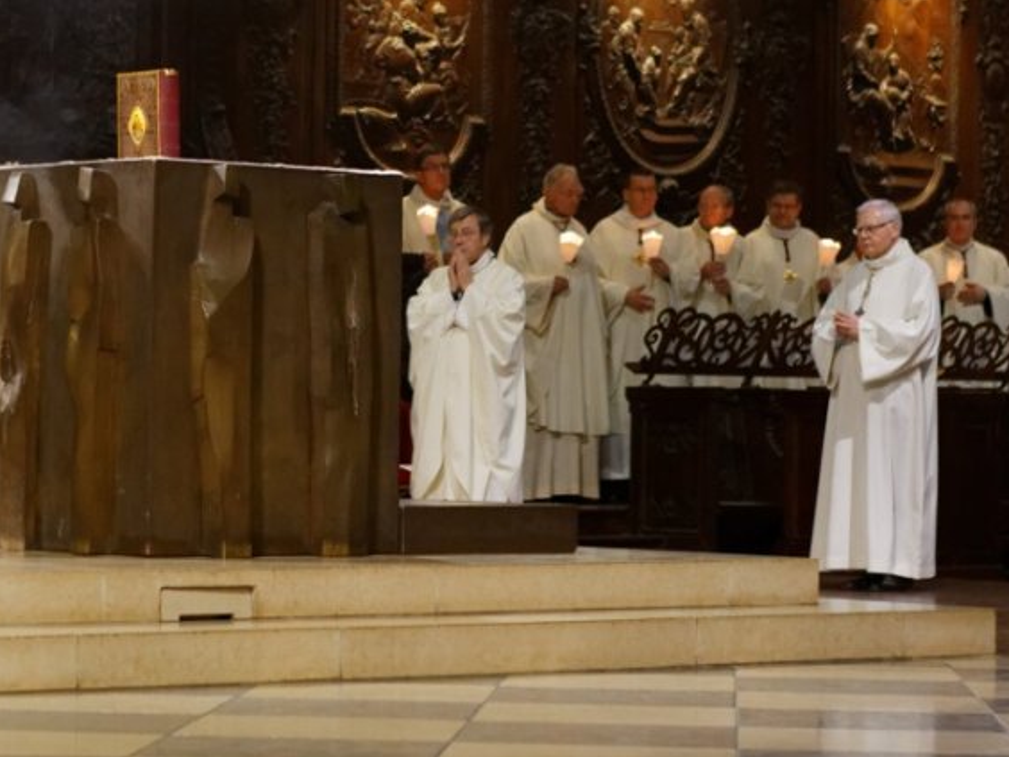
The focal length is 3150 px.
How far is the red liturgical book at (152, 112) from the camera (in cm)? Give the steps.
Edge pixels: (148, 69), (148, 157)
Real span: about 26.2 cm
Apparent span = 157 - 69 = 88 px
Depth = focal length * real span / apparent span = 3150 * 26.2 / 88 = 937.8 cm
